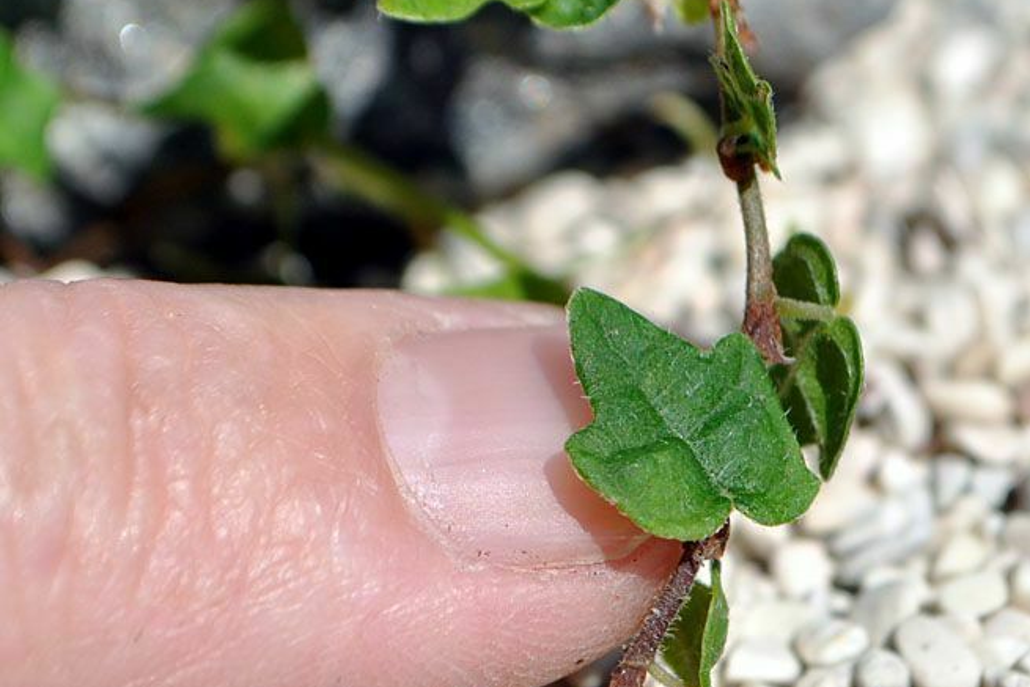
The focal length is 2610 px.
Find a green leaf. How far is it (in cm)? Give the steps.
Location: (680, 426)
Edges: (570, 326), (790, 521)
Size in the image = sqrt((790 - 570)^2 + (521 - 326)^2) = 294 px
Physical size: about 1.1 cm
Distance = focal length * physical size / size in the image = 2610 * 1.1 / 294 = 9.8 cm
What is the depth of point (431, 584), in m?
0.099
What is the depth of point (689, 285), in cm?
13.9
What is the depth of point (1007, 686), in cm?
10.7
